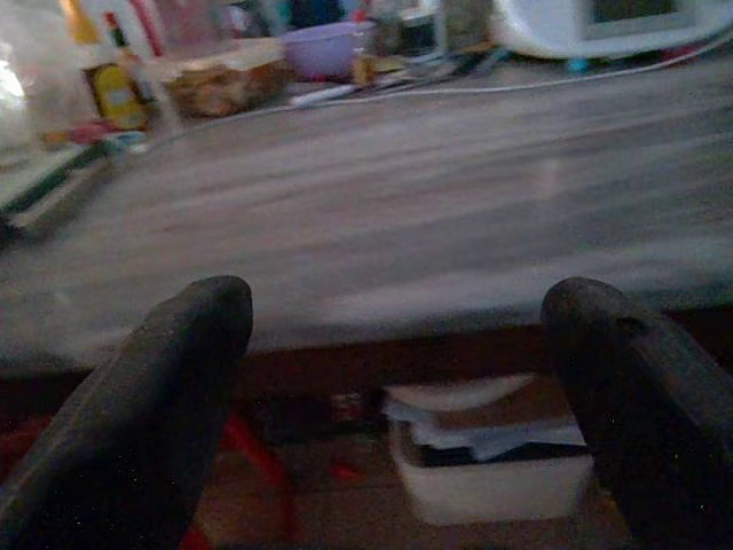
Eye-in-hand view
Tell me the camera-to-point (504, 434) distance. Approximately 64.6 centimeters
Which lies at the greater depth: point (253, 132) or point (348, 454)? Point (348, 454)
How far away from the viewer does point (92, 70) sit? Approximately 51.6 centimeters
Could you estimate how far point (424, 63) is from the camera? Approximately 58.9 centimeters
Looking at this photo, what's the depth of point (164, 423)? Approximately 6.4 centimeters
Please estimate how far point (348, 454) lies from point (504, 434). Approximately 38.1 centimeters
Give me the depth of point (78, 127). Approximately 48.3 centimeters
